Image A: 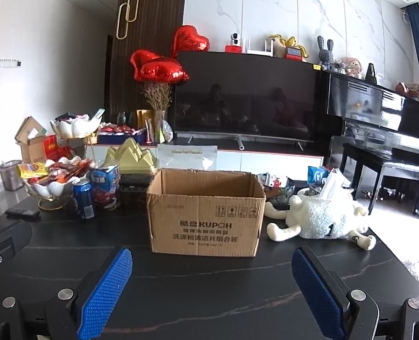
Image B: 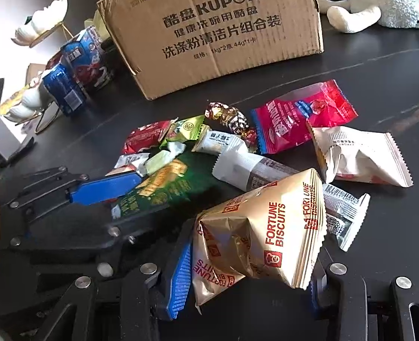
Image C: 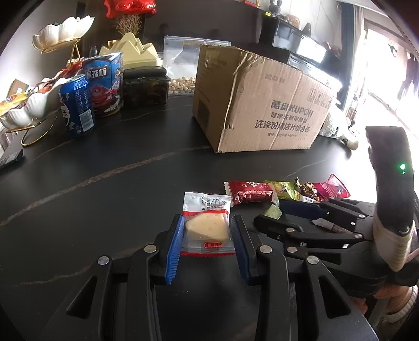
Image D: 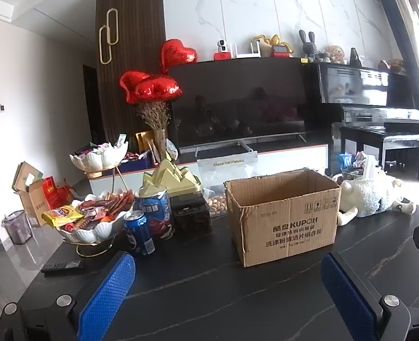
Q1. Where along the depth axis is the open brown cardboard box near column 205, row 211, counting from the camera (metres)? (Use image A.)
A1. 0.43 m.

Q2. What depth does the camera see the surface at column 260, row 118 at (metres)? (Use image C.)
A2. 0.21 m.

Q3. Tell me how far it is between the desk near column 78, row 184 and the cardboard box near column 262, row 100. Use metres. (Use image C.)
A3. 0.27 m.

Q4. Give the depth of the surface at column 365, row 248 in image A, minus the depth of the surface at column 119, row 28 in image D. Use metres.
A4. -1.21 m.

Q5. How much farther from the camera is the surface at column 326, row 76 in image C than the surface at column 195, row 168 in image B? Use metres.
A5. 1.07 m.

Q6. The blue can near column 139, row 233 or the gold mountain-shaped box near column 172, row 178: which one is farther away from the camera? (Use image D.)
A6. The gold mountain-shaped box.

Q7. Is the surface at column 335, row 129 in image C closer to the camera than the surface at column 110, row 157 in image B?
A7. No.

